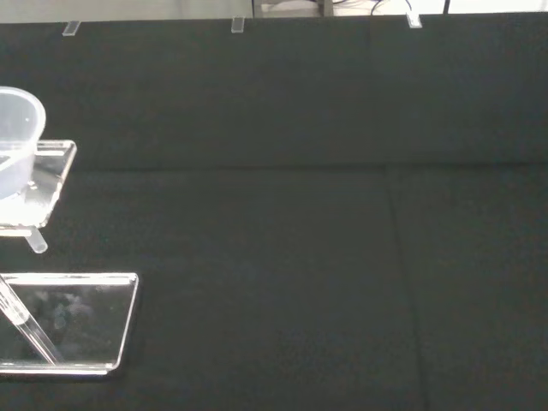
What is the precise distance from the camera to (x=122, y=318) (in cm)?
48.4

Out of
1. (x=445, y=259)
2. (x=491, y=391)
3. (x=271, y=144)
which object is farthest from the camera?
(x=271, y=144)

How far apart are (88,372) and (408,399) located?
269 millimetres

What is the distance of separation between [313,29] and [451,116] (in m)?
0.272

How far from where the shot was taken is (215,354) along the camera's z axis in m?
0.460

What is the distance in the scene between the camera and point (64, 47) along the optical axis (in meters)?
0.792

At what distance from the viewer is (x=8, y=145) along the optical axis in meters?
0.353

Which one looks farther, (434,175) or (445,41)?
(445,41)

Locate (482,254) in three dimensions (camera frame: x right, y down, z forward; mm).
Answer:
(205, 48, 526)

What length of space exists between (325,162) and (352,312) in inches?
7.94

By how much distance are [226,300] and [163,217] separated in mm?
129

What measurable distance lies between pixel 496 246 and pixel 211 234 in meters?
0.291

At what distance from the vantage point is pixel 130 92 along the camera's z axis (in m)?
0.716

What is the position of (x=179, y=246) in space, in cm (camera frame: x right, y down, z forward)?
(-10.0, 4.1, 54.0)

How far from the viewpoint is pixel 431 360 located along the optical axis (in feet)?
1.488

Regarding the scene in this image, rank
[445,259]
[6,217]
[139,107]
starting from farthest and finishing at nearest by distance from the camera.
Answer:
[139,107], [445,259], [6,217]

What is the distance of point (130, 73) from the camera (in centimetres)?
74.7

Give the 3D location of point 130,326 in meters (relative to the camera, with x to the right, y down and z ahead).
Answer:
(-0.133, 0.110, 0.479)

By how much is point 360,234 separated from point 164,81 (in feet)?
1.203

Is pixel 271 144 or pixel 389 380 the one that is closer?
pixel 389 380

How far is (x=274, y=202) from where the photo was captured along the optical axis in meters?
0.578

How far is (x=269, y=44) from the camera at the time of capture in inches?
31.12
